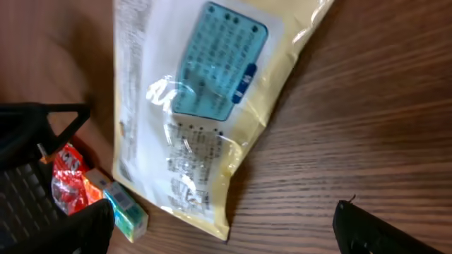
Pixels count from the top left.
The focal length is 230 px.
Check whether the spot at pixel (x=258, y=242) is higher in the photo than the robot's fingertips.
No.
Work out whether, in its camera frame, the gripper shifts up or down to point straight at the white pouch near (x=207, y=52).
Go up to aim at the white pouch near (x=207, y=52).
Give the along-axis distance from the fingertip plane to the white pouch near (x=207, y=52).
Still 4.7 cm.
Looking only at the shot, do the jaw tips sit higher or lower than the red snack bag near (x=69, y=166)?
The jaw tips are lower in the shot.
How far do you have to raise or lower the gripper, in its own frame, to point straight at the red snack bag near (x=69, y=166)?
For the arm to point straight at the red snack bag near (x=69, y=166), its up/down shift in the gripper's own frame is 14.3 cm down.
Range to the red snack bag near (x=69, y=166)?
Its depth is about 37.4 cm.
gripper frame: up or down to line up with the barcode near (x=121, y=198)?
To aim directly at the barcode near (x=121, y=198), the end effector must shift, in its own frame, down.
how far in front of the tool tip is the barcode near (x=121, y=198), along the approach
That'd be 17.2 cm.
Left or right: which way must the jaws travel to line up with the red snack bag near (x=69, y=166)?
Left for the red snack bag near (x=69, y=166).
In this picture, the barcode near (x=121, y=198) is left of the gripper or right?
That's left.
